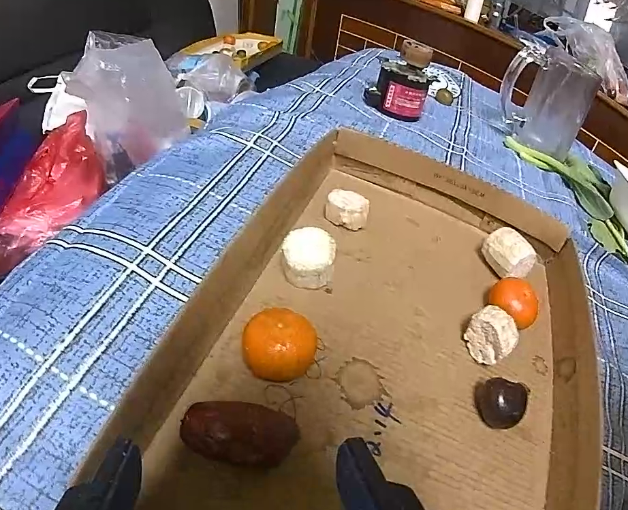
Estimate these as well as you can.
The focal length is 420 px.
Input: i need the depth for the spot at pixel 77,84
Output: Depth: 58.9 centimetres.
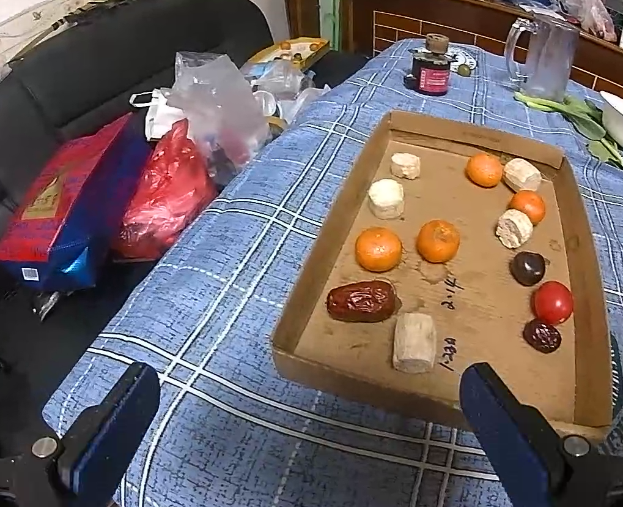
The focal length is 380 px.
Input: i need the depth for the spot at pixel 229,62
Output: Depth: 80.8 centimetres.
